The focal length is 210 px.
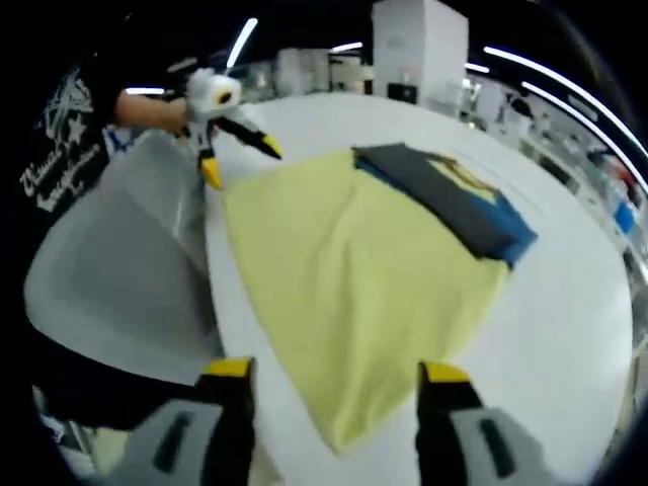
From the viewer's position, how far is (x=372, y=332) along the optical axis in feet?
0.488

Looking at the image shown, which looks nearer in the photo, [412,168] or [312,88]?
[412,168]

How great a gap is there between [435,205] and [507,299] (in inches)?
5.93

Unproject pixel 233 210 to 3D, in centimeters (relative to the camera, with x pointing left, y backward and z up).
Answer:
(13.4, -26.0, 7.0)

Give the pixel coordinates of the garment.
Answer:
[456, 197]

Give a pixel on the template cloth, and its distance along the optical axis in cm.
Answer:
[345,284], 17.9 cm

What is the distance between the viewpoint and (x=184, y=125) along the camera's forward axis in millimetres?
226

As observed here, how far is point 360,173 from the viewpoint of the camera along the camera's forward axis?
309mm

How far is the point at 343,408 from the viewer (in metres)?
0.114

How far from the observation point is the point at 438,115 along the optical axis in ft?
2.710

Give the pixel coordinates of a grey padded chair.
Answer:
[110,273]

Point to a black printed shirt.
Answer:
[61,152]

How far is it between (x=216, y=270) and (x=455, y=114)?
3.163m

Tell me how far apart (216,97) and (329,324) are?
13.07 inches

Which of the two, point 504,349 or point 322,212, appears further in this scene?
point 322,212

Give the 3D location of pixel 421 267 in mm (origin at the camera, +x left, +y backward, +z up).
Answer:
(-84, -187, -6)

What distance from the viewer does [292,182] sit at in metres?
0.296

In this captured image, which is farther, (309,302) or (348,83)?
(348,83)

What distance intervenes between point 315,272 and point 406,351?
0.102m

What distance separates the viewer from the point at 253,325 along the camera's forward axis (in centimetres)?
15.6

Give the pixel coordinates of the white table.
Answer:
(577,334)

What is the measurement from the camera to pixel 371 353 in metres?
0.138
